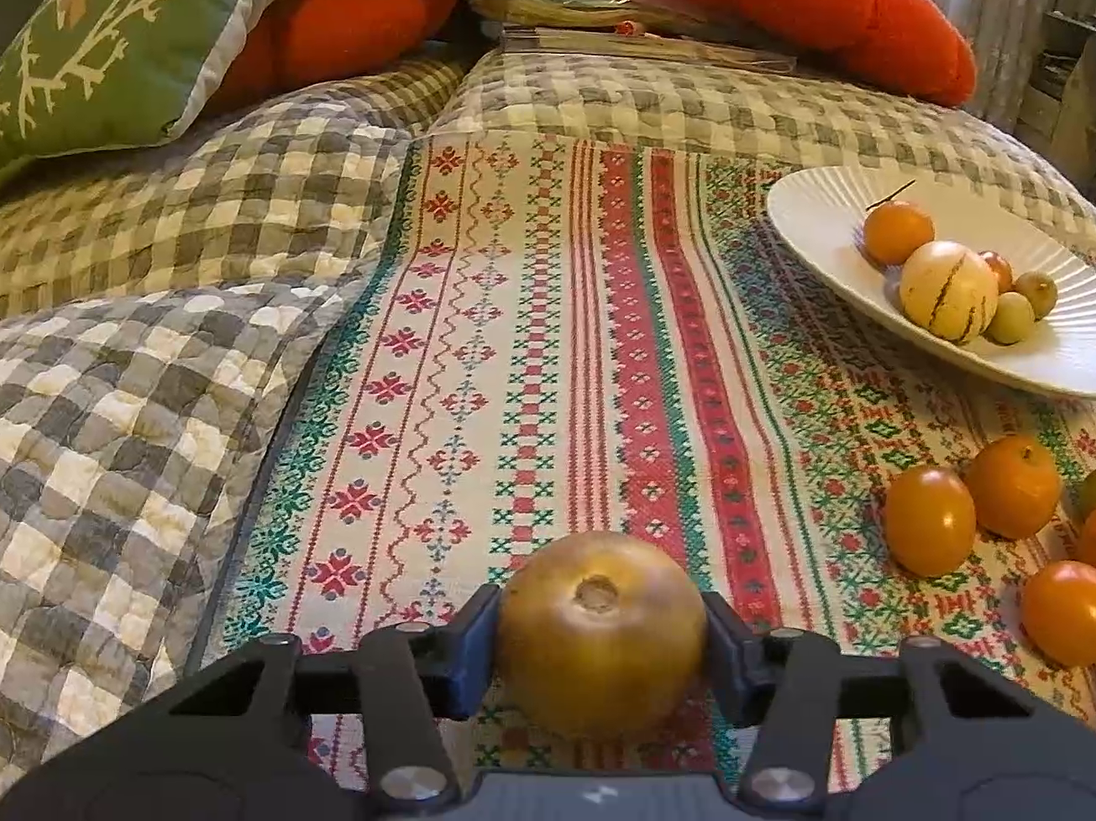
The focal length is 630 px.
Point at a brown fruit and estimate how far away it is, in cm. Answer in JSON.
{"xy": [601, 627], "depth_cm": 12.1}
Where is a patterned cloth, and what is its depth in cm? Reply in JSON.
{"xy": [583, 336], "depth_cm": 26.4}
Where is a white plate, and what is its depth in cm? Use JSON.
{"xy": [1087, 351], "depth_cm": 23.9}
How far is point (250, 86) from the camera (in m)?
0.355
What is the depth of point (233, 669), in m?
0.080
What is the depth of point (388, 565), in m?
0.181
